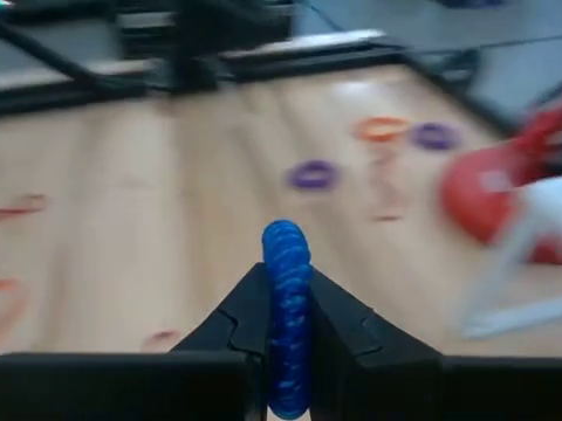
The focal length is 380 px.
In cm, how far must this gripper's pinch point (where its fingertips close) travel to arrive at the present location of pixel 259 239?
25.3

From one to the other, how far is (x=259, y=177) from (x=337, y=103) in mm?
209

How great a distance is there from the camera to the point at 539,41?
3048 mm

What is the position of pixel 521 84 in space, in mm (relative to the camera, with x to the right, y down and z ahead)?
(1445, -759, 2387)

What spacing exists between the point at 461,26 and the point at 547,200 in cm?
364.1

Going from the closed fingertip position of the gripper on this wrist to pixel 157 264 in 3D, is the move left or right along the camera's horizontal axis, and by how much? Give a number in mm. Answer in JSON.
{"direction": "left", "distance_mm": 115}

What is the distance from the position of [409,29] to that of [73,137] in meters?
3.251

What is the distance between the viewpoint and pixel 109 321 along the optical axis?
0.961 feet

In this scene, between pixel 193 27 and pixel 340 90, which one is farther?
pixel 340 90

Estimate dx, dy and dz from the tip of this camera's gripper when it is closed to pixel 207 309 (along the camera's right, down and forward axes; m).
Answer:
(-0.062, 0.061, 0.194)

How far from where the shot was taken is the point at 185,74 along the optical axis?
59.2 centimetres

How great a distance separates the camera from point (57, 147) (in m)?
0.480

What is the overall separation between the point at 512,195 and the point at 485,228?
0.049 m

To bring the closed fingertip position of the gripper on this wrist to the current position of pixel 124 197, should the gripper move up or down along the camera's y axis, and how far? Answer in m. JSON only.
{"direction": "up", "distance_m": 0.034}

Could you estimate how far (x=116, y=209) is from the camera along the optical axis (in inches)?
15.34

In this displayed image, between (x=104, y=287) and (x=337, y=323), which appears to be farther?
(x=104, y=287)

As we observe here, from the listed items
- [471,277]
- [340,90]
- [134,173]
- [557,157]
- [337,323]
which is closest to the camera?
[337,323]

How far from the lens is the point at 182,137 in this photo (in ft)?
1.631

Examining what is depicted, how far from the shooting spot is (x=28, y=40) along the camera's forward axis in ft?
1.679

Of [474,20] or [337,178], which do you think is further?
[474,20]

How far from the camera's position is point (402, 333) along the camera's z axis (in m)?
0.067

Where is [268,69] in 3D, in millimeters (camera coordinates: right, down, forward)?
(-21, -232, 625)

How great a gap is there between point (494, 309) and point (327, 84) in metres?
0.423

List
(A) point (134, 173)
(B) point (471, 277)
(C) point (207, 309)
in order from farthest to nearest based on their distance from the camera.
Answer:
(A) point (134, 173)
(B) point (471, 277)
(C) point (207, 309)

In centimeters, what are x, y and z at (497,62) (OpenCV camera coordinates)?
(145.0, -99.9, 265.9)

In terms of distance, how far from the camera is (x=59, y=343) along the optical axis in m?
0.277

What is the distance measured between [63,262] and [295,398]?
0.324 m
